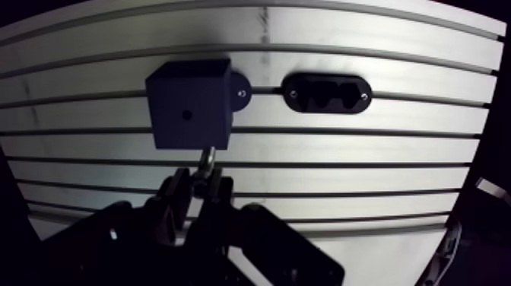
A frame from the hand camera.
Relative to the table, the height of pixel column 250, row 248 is 22.9cm.
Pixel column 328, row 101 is 3.8cm above the table.
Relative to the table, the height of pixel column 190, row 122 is 7.0cm.
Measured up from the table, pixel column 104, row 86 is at 0.0cm.
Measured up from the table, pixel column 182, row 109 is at 7.0cm.
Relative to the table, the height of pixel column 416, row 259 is 1.6cm.
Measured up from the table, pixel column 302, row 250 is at 24.6cm.
